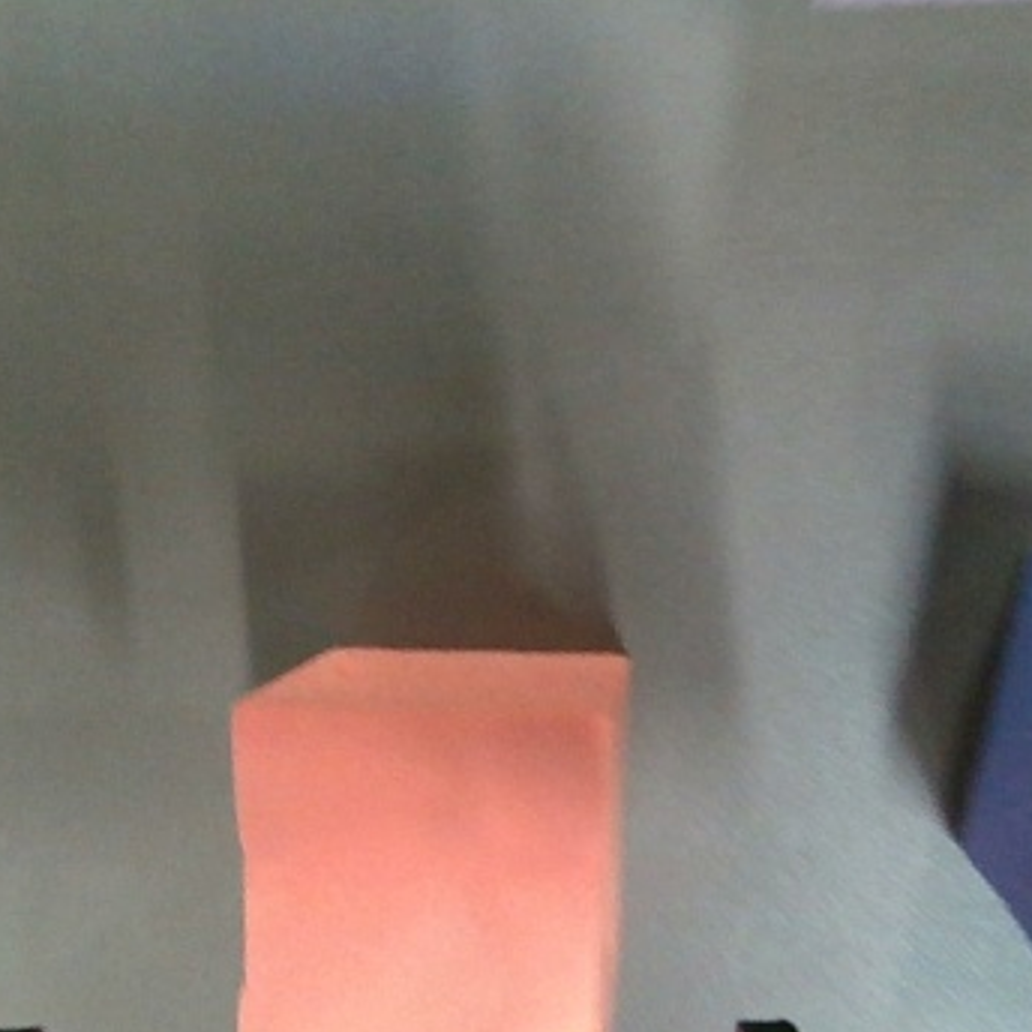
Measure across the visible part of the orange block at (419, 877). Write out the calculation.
Physical span ≈ 5.7 cm
Opposite edges: (246, 873), (615, 882)
Span in the image = √((615 − 246)² + (882 − 873)²) = 369 px
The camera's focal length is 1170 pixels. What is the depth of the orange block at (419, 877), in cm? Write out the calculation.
Depth = focal length × physical span ÷ span in the image = 1170 × 5.7 ÷ 369 = 18.1 cm
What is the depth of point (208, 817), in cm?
24.7
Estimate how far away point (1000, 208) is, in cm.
20.9
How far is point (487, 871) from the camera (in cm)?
17.7
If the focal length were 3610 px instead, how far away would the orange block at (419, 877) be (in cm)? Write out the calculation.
Depth = focal length × physical span ÷ span in the image = 3610 × 5.7 ÷ 369 = 55.8 cm
